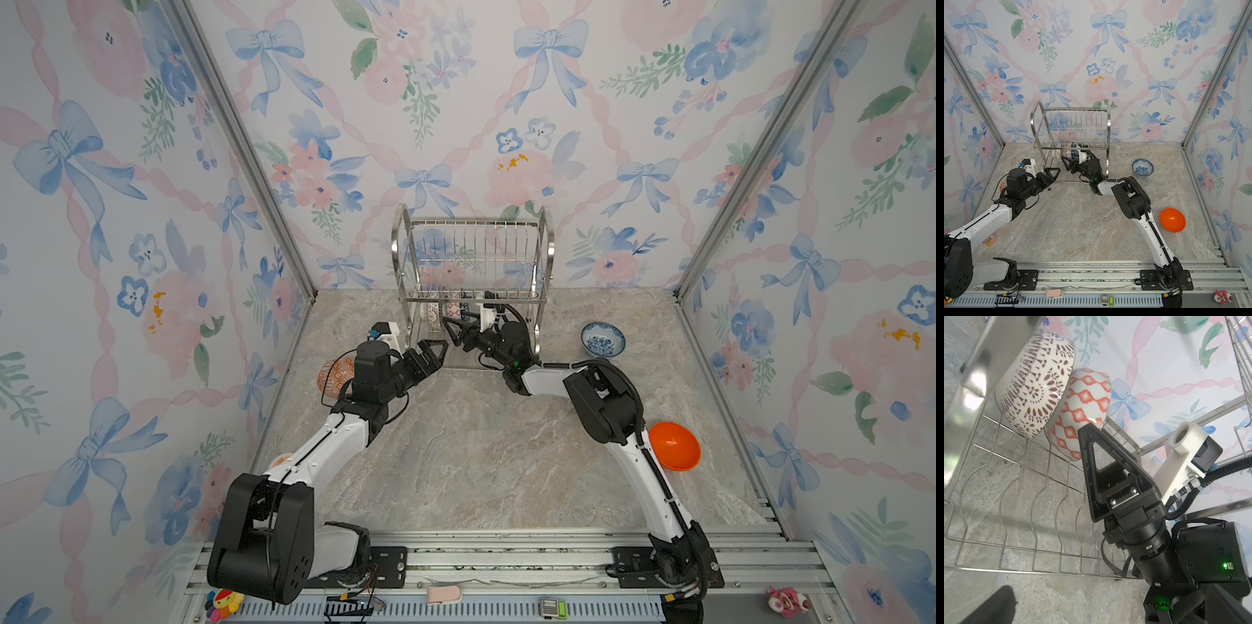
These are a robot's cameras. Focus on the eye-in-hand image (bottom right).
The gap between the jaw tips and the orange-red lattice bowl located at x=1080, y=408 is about 16.0 cm.
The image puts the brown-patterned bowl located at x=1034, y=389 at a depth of 17.9 cm.
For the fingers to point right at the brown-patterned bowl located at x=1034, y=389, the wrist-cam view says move up.
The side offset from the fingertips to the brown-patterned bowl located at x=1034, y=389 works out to 6.6 cm to the left.
